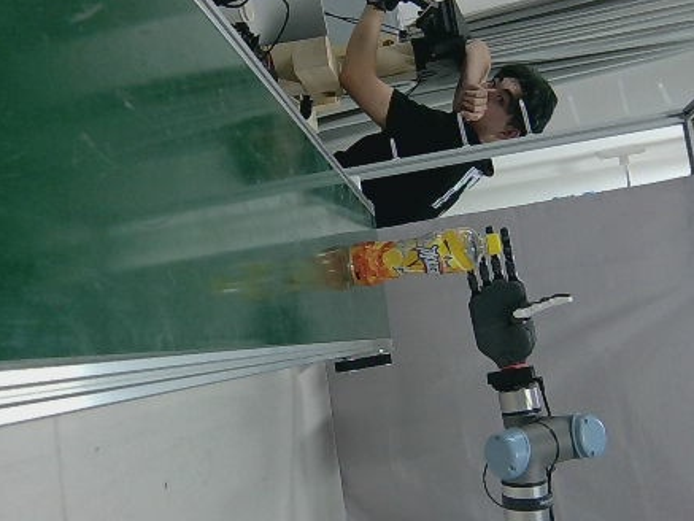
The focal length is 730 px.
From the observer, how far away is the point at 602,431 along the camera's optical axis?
1257 millimetres

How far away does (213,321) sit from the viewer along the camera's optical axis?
1.508 feet

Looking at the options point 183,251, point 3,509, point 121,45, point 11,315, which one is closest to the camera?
point 11,315

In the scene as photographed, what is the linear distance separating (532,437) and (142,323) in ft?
3.23

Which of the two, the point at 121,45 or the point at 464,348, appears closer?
the point at 121,45

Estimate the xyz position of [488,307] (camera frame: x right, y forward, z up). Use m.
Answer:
(0.255, 1.332, -0.085)

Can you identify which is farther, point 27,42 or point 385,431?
point 385,431

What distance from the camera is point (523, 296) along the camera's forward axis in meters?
1.32

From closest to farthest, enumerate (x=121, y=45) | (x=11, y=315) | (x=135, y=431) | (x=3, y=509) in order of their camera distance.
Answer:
(x=11, y=315), (x=121, y=45), (x=3, y=509), (x=135, y=431)

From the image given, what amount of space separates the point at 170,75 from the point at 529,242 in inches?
53.35

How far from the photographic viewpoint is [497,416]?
1.65 meters

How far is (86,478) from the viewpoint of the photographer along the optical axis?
65.8cm

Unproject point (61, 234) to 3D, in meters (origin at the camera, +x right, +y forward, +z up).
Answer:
(-0.115, 0.293, 0.011)

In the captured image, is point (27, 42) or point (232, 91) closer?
point (27, 42)

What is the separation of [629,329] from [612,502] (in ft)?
1.24

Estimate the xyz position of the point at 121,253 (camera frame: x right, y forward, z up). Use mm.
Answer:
(-107, 344, 3)

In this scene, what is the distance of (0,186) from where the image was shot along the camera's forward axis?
0.842 ft

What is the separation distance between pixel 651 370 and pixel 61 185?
5.142ft

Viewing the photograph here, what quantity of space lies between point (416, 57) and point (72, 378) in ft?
7.02

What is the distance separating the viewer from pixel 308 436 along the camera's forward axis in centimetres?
147.2

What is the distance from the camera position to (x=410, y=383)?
168.7cm

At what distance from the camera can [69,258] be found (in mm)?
296

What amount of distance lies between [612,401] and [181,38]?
1.42m
